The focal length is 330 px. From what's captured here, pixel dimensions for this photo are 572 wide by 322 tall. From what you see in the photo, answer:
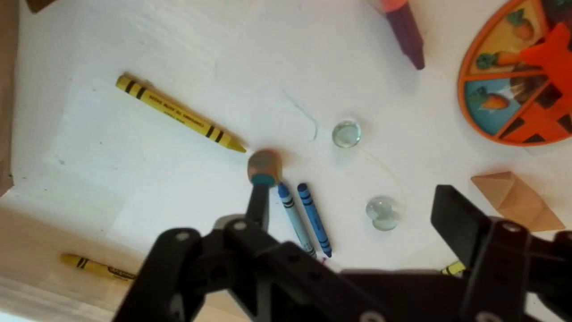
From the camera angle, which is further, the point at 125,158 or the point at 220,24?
the point at 125,158

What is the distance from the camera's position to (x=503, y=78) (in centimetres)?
17.6

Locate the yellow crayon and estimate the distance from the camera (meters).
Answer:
[178, 115], 0.201 meters

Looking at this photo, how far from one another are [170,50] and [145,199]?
0.426 ft

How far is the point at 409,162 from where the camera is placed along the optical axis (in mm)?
218

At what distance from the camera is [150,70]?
190 mm

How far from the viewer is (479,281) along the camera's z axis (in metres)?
0.082

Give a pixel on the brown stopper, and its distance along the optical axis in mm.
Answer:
[264,162], 215 mm

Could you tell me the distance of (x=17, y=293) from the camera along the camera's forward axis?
0.273 meters

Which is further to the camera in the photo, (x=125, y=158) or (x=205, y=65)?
(x=125, y=158)

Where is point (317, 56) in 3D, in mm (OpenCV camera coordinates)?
(15, -57, 178)

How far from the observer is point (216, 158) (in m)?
0.228

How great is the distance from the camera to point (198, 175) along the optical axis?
23.9cm

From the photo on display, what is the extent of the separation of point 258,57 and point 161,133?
8.7 centimetres

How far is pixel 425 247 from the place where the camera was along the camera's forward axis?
27.4 centimetres

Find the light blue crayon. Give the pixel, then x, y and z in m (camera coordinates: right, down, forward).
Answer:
(296, 219), at (0.006, 0.044, 0.254)

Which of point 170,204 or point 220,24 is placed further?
point 170,204

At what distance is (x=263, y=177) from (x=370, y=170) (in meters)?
0.074

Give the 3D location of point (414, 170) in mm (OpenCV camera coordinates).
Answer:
(86, 6, 223)

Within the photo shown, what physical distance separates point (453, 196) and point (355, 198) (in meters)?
0.103
